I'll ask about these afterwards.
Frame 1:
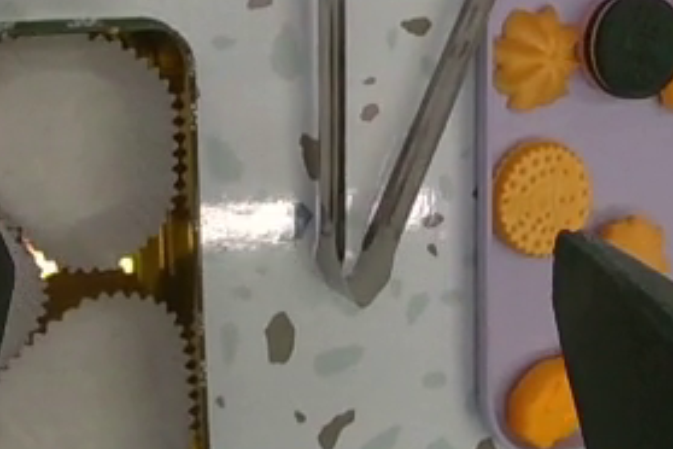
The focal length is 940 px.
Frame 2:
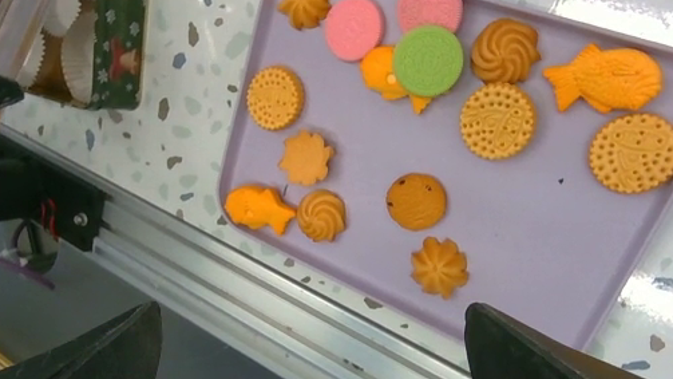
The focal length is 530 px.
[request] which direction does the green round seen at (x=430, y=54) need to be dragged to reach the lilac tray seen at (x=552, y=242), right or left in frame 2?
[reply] right
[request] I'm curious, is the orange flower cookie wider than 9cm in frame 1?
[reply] no
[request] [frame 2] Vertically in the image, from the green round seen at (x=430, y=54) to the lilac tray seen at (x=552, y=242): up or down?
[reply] down
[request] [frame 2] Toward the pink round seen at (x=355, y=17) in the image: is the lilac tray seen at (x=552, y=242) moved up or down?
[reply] up
